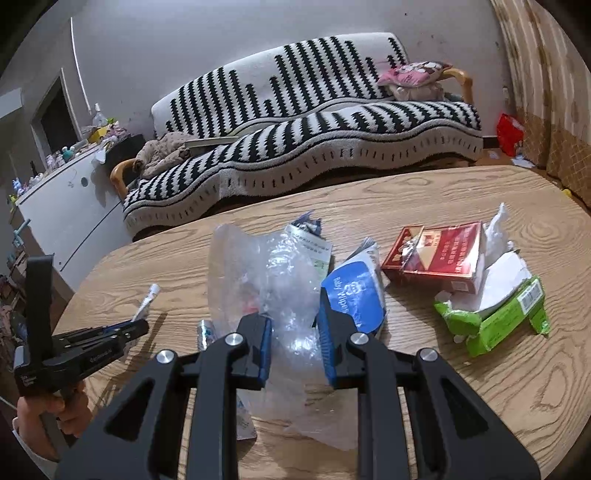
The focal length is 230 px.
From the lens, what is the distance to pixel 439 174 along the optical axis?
331 mm

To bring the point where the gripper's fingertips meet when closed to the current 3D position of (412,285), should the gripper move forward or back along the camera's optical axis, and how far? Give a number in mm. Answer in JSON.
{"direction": "forward", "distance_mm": 51}

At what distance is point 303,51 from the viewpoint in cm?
92.2

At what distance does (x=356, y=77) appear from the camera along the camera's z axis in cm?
95.6

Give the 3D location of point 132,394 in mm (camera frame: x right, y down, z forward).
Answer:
(-50, 46, 43)

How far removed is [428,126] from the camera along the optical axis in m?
0.617

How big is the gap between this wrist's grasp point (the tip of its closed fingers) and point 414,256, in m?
0.112

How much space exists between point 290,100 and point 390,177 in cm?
94.0

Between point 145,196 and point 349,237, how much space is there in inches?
35.08

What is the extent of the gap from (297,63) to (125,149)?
1.208 m

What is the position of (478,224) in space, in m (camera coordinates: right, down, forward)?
(0.148, -0.015, 0.140)

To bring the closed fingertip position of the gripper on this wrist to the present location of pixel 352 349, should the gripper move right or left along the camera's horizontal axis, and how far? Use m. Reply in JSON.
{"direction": "right", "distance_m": 0.019}

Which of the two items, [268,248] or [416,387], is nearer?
[416,387]

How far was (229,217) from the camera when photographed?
0.402 metres

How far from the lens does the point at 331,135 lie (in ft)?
2.205

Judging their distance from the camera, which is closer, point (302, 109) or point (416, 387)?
point (416, 387)

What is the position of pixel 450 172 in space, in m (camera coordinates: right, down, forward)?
(0.276, -0.126, 0.327)

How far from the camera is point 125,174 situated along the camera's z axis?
859mm

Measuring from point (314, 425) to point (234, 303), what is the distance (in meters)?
0.106

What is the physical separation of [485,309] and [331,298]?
0.391 feet

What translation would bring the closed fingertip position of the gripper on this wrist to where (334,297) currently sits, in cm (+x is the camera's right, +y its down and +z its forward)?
(2.6, 0.3, 2.9)

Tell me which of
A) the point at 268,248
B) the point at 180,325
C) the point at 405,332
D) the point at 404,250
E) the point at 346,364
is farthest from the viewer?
the point at 180,325

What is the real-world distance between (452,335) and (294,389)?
134mm

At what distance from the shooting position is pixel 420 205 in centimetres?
28.2

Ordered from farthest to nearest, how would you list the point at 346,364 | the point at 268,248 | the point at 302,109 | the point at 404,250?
1. the point at 302,109
2. the point at 404,250
3. the point at 268,248
4. the point at 346,364

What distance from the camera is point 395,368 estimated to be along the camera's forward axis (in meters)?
0.066

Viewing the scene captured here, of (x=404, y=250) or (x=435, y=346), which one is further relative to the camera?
(x=404, y=250)
